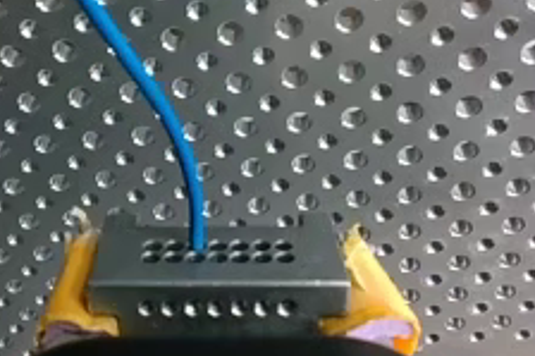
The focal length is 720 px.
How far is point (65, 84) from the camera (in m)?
0.27
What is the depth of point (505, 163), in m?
0.27
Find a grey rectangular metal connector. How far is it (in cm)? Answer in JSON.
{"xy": [254, 287], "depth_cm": 11.1}
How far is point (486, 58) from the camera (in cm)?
24.6
